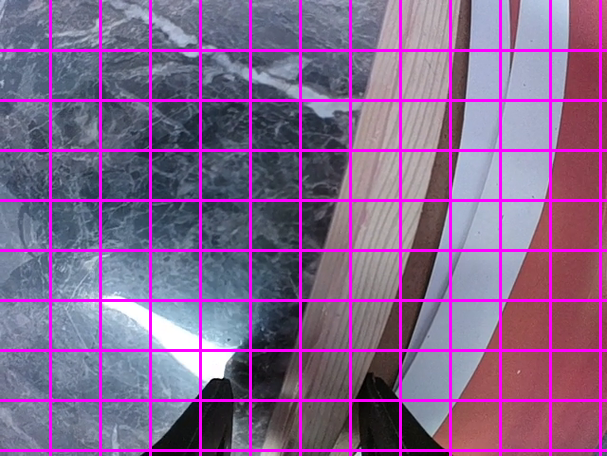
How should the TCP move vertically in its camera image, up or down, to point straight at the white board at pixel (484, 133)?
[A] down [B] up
[B]
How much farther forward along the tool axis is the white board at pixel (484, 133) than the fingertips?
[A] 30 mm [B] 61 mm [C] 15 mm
[A]
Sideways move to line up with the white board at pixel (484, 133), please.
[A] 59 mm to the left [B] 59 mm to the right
[B]
